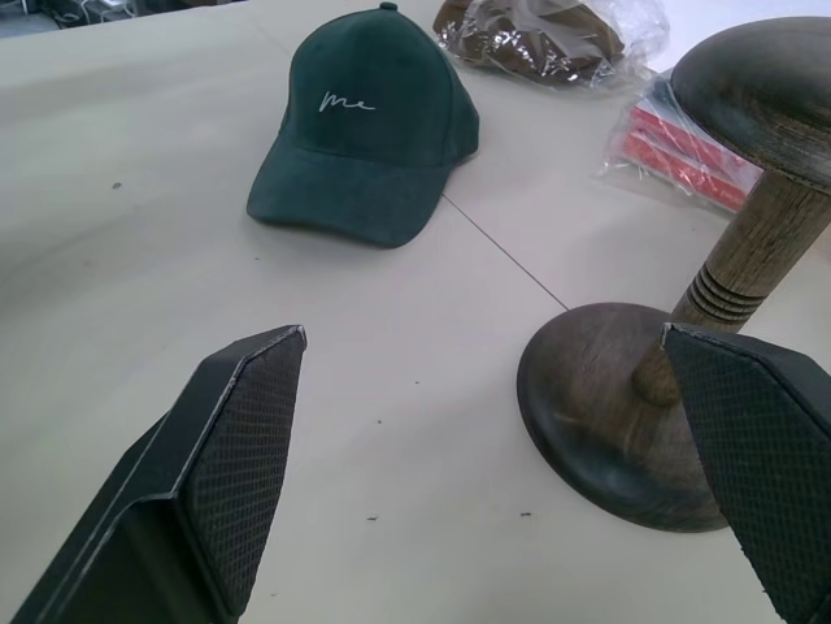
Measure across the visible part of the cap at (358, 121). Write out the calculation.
Physical span ≈ 16.6 cm
Opposite edges: (289, 99), (466, 156)
Apparent span = √((466 − 289)² + (156 − 99)²) = 186 px
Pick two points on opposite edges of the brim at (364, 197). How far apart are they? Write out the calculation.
Physical span ≈ 14.9 cm
Opposite edges: (254, 179), (433, 209)
Apparent span = √((433 − 254)² + (209 − 179)²) = 181 px
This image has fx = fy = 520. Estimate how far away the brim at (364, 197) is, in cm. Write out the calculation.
Depth = focal length × physical span / apparent span = 520 × 14.9 / 181 = 42.8 cm
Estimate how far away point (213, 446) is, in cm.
6.3
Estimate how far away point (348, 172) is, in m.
0.415
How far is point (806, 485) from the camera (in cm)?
6.5
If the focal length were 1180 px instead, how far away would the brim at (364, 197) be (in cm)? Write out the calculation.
Depth = focal length × physical span / apparent span = 1180 × 14.9 / 181 = 97.1 cm
